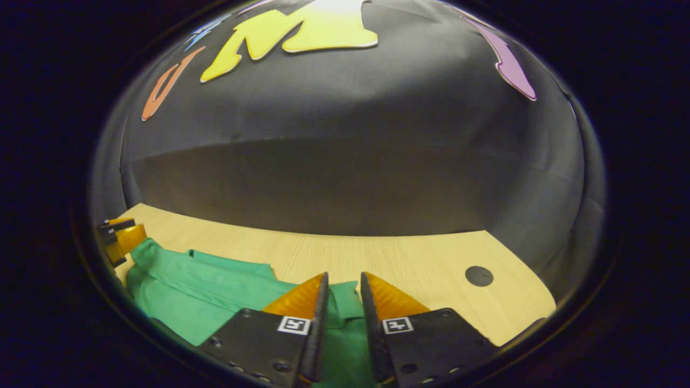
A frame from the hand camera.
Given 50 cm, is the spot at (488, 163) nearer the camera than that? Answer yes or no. yes
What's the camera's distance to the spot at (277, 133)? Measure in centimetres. 19.2 cm
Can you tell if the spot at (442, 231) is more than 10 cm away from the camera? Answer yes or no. yes
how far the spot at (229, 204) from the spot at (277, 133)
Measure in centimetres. 17.7 cm
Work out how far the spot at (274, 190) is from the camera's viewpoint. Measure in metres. 0.244 m
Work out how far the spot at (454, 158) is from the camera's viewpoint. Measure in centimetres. 21.0 cm
